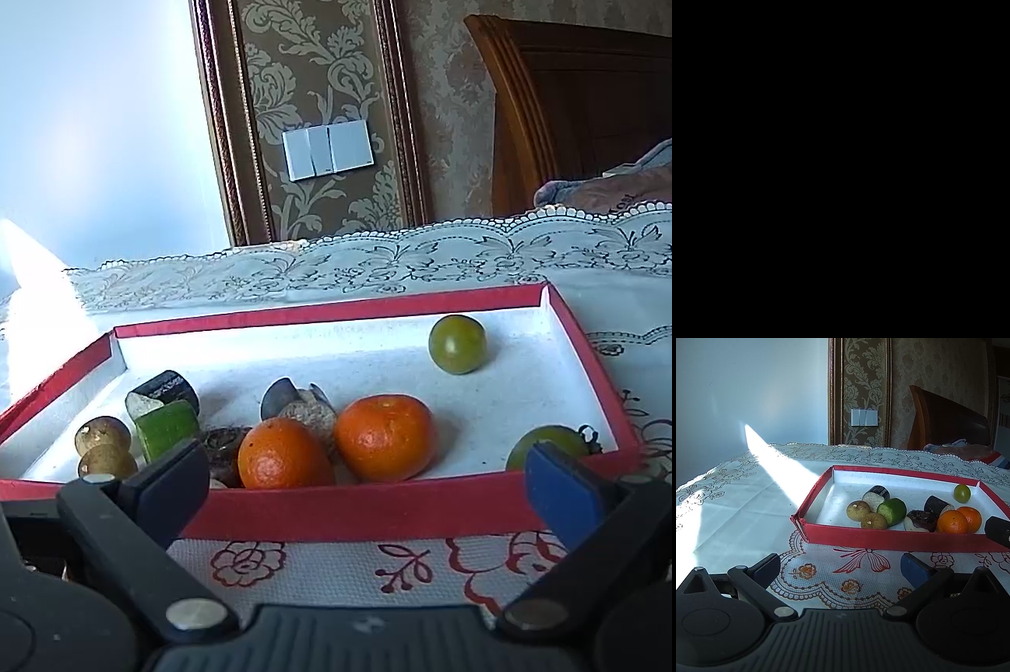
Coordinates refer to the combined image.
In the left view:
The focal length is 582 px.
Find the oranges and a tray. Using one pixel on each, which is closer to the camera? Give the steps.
Oranges: pixel (385, 438), depth ≈ 23.3 cm
Tray: pixel (352, 515), depth ≈ 20.3 cm
Compare the depths: 20.3 < 23.3
Answer: tray
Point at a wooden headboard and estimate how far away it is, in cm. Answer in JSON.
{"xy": [618, 100], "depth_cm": 138.8}
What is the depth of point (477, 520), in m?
0.20
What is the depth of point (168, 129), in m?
0.92
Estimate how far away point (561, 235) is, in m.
0.58
